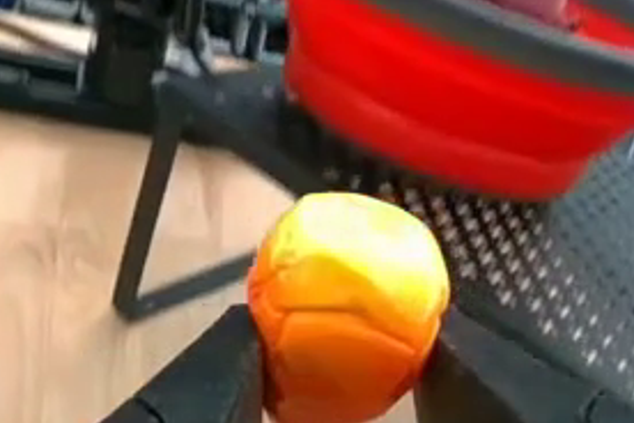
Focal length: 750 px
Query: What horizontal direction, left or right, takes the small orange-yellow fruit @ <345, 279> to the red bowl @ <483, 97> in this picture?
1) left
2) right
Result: 2)
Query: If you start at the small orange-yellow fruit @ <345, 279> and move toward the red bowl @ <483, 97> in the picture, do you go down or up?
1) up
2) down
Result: 1)
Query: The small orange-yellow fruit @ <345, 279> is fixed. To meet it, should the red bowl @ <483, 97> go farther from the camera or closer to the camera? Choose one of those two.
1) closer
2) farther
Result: 1)
